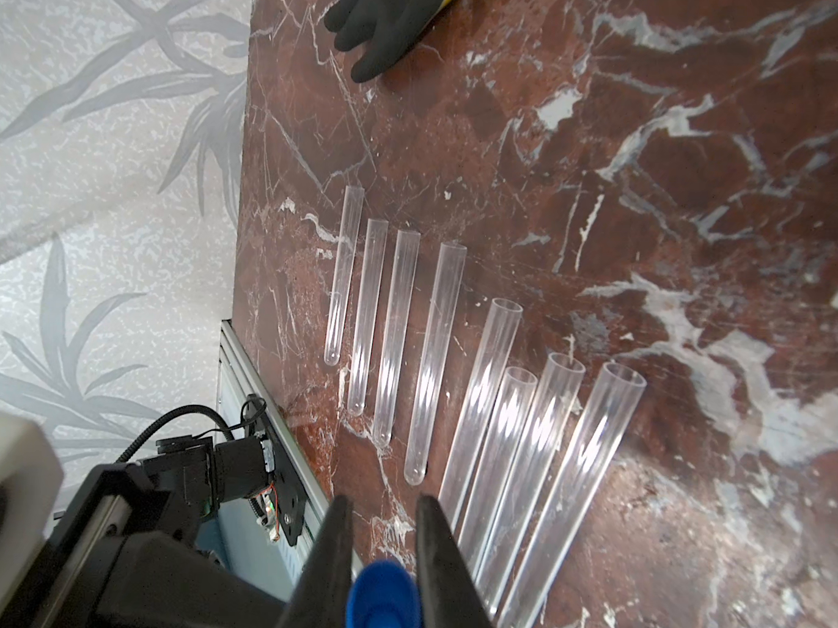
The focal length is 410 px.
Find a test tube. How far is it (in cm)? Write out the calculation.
Location: (450, 266)
Endpoints: (411, 484), (454, 242)
Size in pixels = √((454 − 411)² + (484 − 242)²) = 246 px
Physical size ≈ 15.9 cm
Depth = focal length × physical size ÷ size in pixels = 410 × 15.9 ÷ 246 = 26.5 cm
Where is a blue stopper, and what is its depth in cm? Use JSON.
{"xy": [384, 594], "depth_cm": 8.2}
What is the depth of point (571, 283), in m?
0.184
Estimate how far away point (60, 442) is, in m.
0.687
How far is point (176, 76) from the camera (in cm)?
61.4
